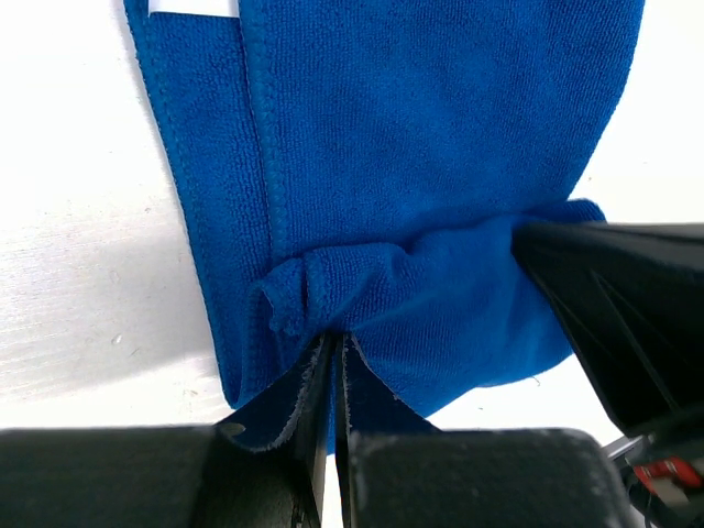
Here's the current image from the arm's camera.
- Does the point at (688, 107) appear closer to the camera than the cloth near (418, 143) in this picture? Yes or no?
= no
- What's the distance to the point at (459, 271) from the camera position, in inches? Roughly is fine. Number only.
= 6
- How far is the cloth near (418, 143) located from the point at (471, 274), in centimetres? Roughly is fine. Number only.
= 5
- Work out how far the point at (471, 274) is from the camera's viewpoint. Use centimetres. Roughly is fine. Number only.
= 16
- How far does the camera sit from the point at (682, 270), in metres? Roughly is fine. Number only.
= 0.11
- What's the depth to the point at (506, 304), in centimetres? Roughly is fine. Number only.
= 18
